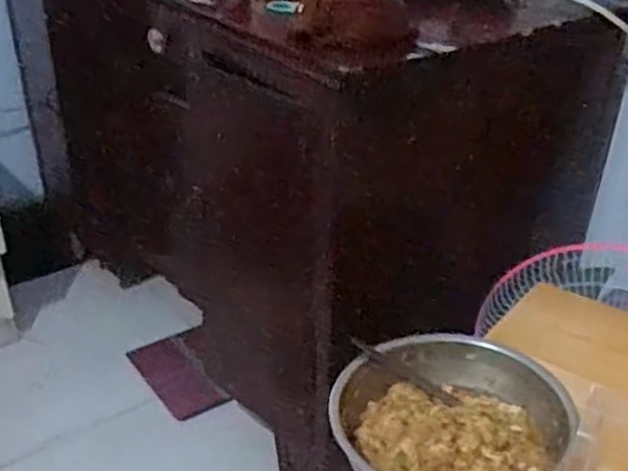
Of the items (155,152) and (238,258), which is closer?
(238,258)

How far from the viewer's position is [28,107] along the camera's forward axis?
1.902m

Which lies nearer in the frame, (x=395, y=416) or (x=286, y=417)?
(x=395, y=416)

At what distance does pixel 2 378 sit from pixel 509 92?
127.1 cm

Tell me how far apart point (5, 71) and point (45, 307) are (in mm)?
583

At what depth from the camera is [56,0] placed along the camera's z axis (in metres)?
1.594

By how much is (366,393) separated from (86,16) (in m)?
1.114

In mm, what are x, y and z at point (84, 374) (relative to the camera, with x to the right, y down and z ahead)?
(-543, 331, 1801)

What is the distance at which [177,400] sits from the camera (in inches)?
63.15

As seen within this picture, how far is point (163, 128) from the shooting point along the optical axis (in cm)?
151.6

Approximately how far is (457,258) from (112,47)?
861mm

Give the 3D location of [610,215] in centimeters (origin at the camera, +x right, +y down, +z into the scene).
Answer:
(53.3, -3.2, 139.3)

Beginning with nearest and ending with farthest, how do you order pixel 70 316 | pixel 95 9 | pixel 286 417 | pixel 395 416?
pixel 395 416 → pixel 286 417 → pixel 95 9 → pixel 70 316

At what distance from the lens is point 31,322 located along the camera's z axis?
1.739 metres

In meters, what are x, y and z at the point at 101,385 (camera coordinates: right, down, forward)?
(-0.506, 0.362, 1.819)

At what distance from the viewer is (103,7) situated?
1.564 metres

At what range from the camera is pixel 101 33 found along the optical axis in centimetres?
159.7

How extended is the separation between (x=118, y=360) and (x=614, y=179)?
1165mm

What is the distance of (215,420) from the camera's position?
1.905 metres

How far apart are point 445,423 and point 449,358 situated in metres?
0.098

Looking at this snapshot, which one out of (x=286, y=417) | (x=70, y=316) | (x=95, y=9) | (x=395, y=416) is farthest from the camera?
(x=70, y=316)

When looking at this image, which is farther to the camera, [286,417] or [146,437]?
[146,437]

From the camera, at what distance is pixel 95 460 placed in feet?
5.837
